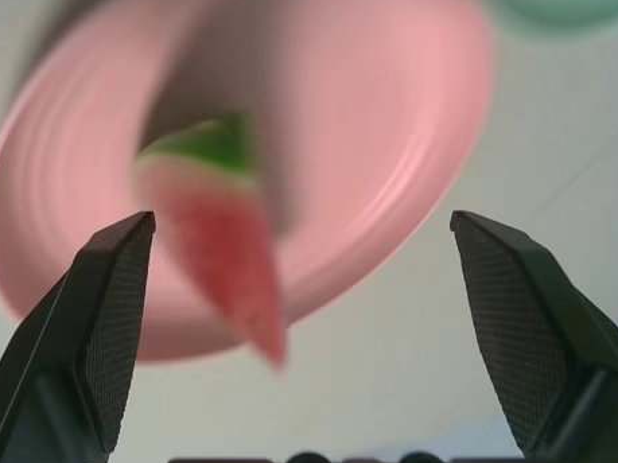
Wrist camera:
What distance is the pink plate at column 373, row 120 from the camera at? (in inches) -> 8.6 in
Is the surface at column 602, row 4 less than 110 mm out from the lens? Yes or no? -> No
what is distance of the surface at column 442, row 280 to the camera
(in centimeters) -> 34.3 cm
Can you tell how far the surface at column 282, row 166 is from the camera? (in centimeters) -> 21.4 cm
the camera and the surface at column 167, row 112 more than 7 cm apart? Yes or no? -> Yes
